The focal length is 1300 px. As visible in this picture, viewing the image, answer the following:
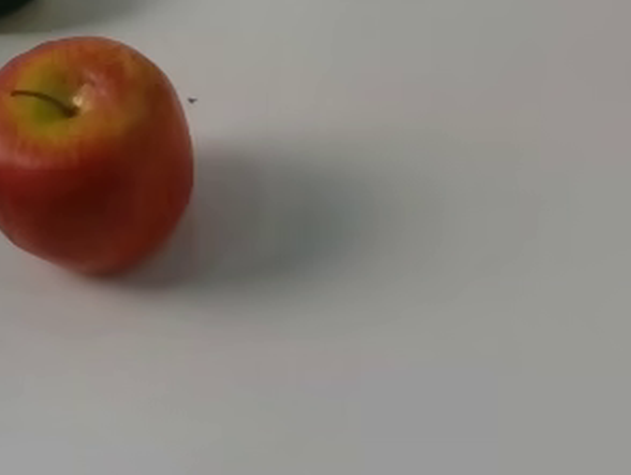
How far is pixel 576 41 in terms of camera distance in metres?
0.54

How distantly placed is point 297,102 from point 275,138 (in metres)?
0.02

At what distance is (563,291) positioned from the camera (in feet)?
1.51

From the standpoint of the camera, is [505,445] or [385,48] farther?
[385,48]

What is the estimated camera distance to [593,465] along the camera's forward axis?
16.44 inches

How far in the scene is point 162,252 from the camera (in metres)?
0.49

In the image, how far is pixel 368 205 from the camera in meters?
0.49

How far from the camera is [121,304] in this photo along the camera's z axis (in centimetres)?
47.5

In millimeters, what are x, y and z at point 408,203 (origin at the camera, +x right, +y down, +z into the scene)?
(35, -13, 493)

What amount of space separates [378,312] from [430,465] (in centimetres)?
6.3

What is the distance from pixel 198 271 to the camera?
18.94 inches

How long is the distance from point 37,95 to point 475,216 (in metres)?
0.16

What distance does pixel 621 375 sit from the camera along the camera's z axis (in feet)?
1.44

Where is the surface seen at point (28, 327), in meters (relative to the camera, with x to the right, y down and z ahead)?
(-0.102, 0.032, 0.472)

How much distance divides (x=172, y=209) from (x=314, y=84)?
98mm

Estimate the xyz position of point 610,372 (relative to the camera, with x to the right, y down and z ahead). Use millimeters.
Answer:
(99, 46, 439)

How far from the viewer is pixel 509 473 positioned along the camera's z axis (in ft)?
1.37

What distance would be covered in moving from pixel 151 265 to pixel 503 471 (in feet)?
0.50

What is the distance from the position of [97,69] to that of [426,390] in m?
0.16
